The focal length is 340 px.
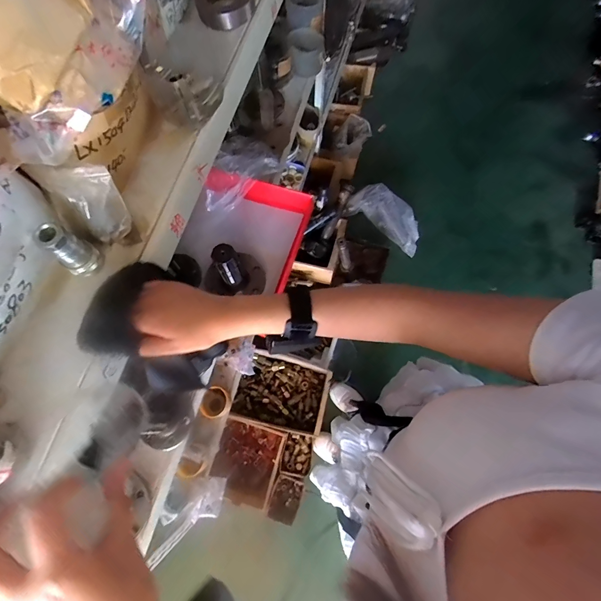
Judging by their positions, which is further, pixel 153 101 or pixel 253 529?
pixel 253 529

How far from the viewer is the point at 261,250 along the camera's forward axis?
2.693ft

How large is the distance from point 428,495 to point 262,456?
3.816 ft

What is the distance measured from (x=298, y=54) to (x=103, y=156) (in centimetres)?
73.6

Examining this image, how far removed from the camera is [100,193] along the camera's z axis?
13.43 inches

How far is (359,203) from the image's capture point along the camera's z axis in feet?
5.253

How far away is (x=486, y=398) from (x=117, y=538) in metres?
0.284

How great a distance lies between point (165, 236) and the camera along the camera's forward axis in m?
0.422

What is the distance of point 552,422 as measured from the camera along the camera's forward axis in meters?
0.195

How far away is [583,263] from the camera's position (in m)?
1.307

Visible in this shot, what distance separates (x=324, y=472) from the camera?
0.550 m

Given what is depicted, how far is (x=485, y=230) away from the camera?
1.347 meters

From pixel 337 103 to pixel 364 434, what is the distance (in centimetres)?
156.4

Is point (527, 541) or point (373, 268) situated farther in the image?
point (373, 268)

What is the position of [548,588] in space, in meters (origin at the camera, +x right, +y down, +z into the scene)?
(0.116, 0.135, 0.157)

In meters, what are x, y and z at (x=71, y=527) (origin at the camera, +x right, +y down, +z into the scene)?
(-0.146, 0.145, 0.214)

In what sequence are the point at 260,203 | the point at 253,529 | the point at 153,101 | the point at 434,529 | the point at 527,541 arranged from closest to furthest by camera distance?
the point at 527,541 < the point at 434,529 < the point at 153,101 < the point at 260,203 < the point at 253,529

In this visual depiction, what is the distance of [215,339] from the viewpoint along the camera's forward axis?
0.370 metres

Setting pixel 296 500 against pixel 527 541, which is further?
pixel 296 500

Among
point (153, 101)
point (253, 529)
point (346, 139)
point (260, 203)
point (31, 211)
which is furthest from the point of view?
point (346, 139)

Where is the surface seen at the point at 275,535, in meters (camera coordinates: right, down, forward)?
(-0.083, 0.773, 1.102)

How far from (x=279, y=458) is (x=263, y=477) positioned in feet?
0.277

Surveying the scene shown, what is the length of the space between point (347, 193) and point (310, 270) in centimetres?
33.7
